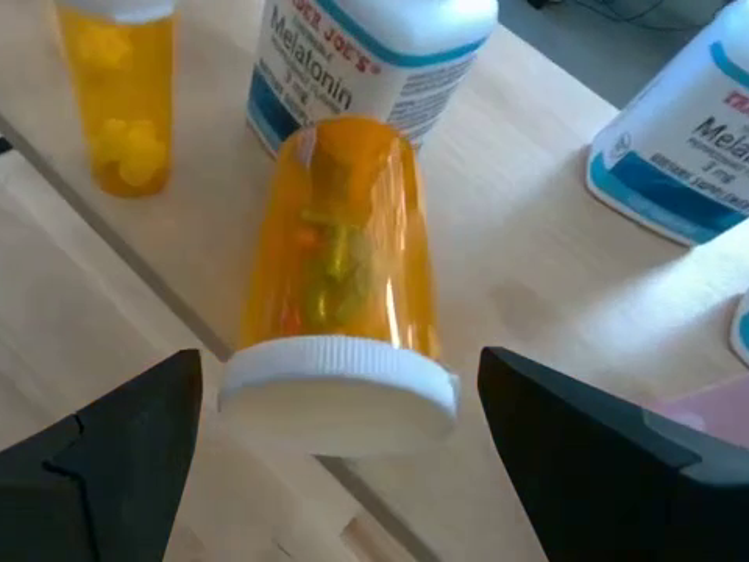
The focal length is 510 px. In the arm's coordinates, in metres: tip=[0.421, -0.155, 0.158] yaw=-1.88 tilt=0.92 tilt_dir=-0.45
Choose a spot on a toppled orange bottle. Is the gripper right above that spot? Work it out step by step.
Toppled orange bottle: at (334, 250)
Spot straight below the gripper: (349, 365)
Offset right in the image ≈ -0.007 m
Offset up in the image ≈ 0.017 m
Image right, in the arm's axes = (cos(yaw), sin(yaw)) = (cos(-1.88), sin(-1.88)) = (-0.304, -0.953)
Image up, in the arm's axes = (-sin(yaw), cos(yaw)) = (0.953, -0.304)
Move = offset right · image right + offset up · image up = -0.007 · (-0.304, -0.953) + 0.017 · (0.953, -0.304) = (0.018, 0.002) m
Goal = tip + move = (0.421, -0.155) + (0.018, 0.002) = (0.439, -0.153) m
Distance to move = √(0.018² + 0.002²) = 0.018 m
Lined up (within 0.02 m)? 0.018 < 0.02, so yes
